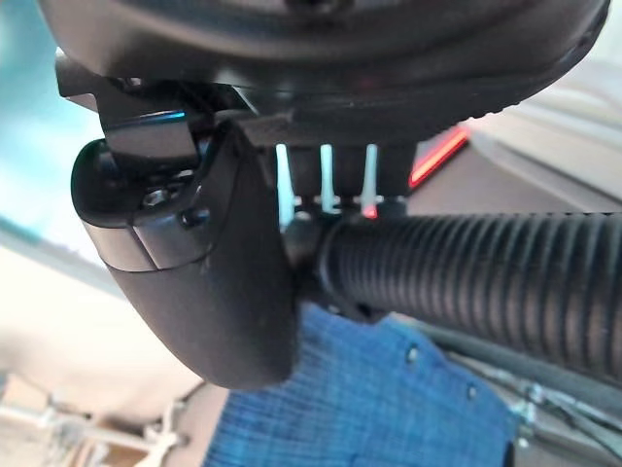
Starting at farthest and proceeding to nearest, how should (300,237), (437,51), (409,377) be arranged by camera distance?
(409,377), (300,237), (437,51)

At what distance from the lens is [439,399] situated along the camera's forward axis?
27.7 cm

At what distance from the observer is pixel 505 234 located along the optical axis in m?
0.067

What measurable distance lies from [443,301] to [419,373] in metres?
0.225

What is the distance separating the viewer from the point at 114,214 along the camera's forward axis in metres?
0.054

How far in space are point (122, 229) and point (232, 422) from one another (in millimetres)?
133

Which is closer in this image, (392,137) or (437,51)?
(437,51)

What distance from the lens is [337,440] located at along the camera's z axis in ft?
0.636

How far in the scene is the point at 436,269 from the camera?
2.80 inches

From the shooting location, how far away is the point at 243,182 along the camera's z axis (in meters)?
0.065

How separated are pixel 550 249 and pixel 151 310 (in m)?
0.091

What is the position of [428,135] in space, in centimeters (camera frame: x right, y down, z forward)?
(3.0, -2.7, 7.4)

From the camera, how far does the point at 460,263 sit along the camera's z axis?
2.68 inches

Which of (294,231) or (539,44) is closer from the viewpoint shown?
(539,44)

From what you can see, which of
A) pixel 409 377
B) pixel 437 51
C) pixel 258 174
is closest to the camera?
pixel 437 51

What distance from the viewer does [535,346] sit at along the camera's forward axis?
0.065 metres

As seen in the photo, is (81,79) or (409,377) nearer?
(81,79)

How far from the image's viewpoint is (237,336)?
0.076m

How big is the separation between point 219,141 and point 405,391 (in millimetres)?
257

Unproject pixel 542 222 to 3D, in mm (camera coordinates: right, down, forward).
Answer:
(53, -4, 67)

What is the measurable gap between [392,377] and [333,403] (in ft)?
0.216

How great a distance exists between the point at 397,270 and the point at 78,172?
7.8cm

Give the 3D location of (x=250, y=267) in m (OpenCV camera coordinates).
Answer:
(-0.014, 0.006, 0.070)
